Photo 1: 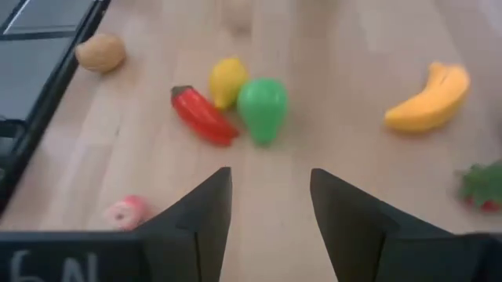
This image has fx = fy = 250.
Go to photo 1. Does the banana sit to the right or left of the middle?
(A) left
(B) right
B
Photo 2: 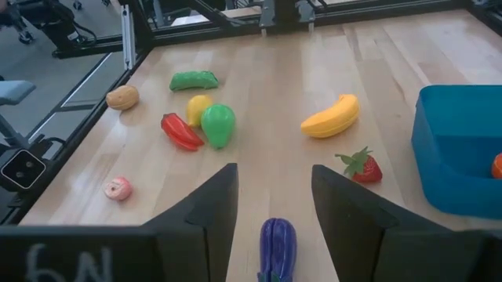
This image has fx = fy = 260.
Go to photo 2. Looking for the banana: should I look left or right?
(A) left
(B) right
B
